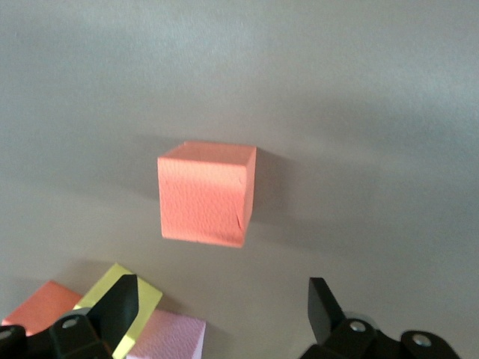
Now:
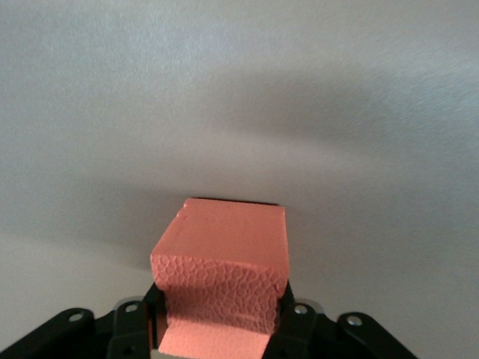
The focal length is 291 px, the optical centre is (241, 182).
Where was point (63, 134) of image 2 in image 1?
[93, 83]
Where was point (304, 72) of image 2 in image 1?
[266, 39]
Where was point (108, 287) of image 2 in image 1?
[119, 208]
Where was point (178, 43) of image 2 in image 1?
[177, 16]
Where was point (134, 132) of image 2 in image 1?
[144, 83]
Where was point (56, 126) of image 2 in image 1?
[89, 77]
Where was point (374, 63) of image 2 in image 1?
[315, 32]
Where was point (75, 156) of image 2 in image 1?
[101, 101]
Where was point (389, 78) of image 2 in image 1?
[327, 44]
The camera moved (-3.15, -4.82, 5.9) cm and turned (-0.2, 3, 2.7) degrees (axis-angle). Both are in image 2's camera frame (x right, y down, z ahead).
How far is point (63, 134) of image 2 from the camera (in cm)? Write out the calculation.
Match in image 1: (93, 83)
Lens distortion: small
Corrected for the turn = (93, 83) rotated by (0.2, -3, -2.7) degrees = (68, 87)
Parallax in y = 87 - 134 = -47 px
Pixels from centre = 87 - 182 = -95 px
Depth = (focal length * move down - pixels from centre * move ahead) / parallax = (291 * (-4.82) - (-95) * 5.9) / (-47) = (-1402.62 - (-560.5)) / (-47) = -842.12 / (-47) = 17.9 cm
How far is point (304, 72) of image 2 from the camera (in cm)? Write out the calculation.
Match in image 1: (266, 39)
Lens distortion: small
Corrected for the turn = (266, 39) rotated by (0.2, -3, -2.7) degrees = (244, 37)
Parallax in x = 244 - 304 = -60 px
Pixels from centre = 244 - 241 = 3 px
Depth = (focal length * move right - pixels from centre * move ahead) / parallax = (291 * (-3.15) - 3 * 5.9) / (-60) = (-916.65 - 17.7) / (-60) = -934.35 / (-60) = 15.6 cm
